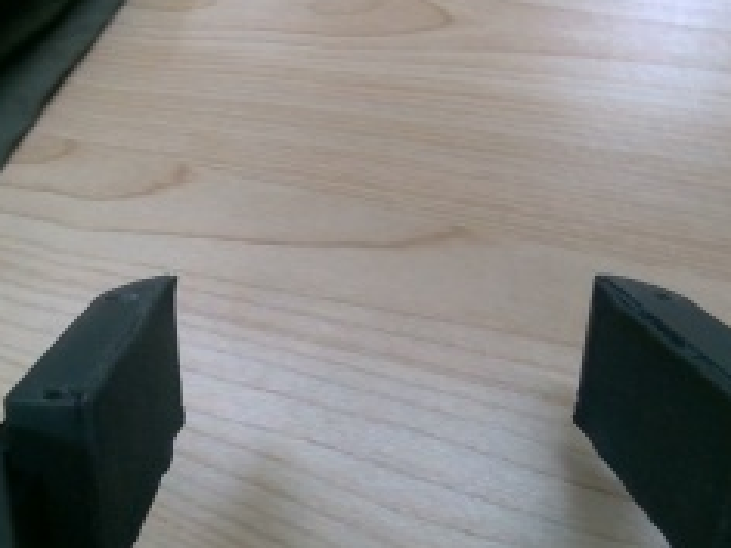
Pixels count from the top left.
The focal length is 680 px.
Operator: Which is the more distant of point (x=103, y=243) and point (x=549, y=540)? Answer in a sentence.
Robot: Of point (x=103, y=243) and point (x=549, y=540), the one with the larger depth is point (x=103, y=243).
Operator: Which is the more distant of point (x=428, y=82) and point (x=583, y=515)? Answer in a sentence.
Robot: Of point (x=428, y=82) and point (x=583, y=515), the one with the larger depth is point (x=428, y=82).
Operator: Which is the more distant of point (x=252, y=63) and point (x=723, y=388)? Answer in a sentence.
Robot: Of point (x=252, y=63) and point (x=723, y=388), the one with the larger depth is point (x=252, y=63).
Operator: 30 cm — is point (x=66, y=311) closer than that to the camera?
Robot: yes
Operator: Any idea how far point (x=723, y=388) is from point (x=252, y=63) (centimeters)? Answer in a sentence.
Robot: A string stretched from point (x=723, y=388) to point (x=252, y=63) would measure 14.2 cm.
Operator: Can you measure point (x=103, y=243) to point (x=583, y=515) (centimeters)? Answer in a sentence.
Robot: In the real scene, point (x=103, y=243) and point (x=583, y=515) are separated by 11.4 cm, point to point.
